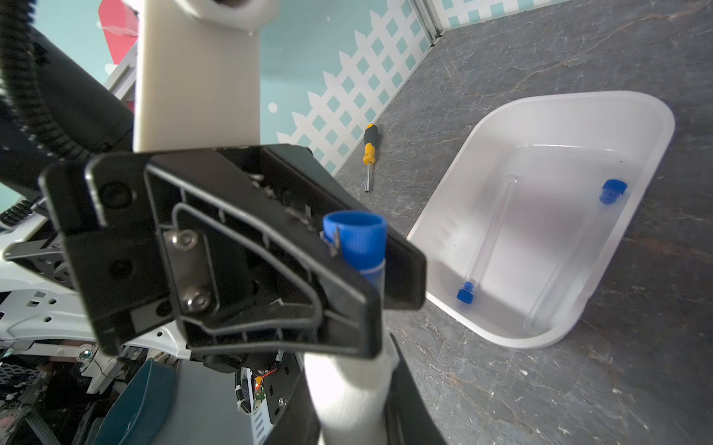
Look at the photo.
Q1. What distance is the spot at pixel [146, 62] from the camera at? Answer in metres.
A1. 0.082

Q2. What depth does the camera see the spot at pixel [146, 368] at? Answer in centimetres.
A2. 63.8

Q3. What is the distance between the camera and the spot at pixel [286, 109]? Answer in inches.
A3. 24.0

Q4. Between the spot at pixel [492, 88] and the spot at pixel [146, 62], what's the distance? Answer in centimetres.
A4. 49.4

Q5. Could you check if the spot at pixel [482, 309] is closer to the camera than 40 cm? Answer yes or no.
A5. Yes

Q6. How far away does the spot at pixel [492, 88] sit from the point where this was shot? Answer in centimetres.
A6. 43.0

